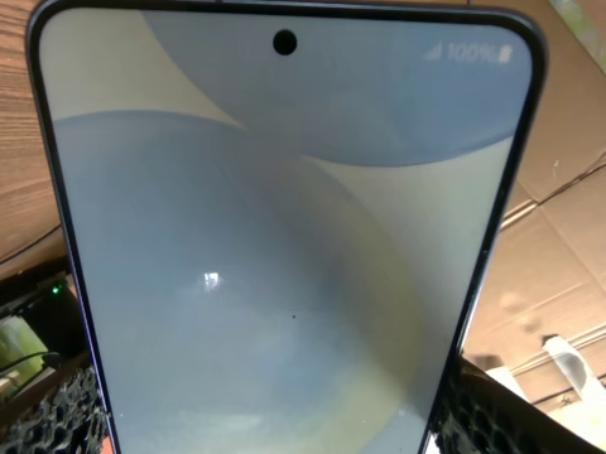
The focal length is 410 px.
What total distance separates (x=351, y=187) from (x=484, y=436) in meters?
0.051

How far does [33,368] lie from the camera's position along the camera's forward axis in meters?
0.485

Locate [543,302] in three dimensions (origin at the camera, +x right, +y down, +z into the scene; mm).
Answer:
(517, 162, 909)

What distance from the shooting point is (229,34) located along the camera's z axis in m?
0.060

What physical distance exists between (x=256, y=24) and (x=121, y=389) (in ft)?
0.255

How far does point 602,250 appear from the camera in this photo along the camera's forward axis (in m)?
0.855

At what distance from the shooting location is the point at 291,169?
0.069 metres

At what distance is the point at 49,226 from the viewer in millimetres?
407

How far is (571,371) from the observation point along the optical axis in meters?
0.928

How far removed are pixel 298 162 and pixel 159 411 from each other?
0.211ft

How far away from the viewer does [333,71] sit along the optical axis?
0.204 ft

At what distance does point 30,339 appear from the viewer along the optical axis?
472mm

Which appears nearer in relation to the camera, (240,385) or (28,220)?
(240,385)

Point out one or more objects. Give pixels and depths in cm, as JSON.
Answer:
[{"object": "lit phone screen", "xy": [291, 227], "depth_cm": 7.3}]

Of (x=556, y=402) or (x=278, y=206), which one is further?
(x=556, y=402)

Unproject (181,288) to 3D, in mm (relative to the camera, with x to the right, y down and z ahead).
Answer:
(-23, 12, 77)

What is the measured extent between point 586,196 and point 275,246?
94.8cm

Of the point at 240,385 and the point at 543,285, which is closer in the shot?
the point at 240,385
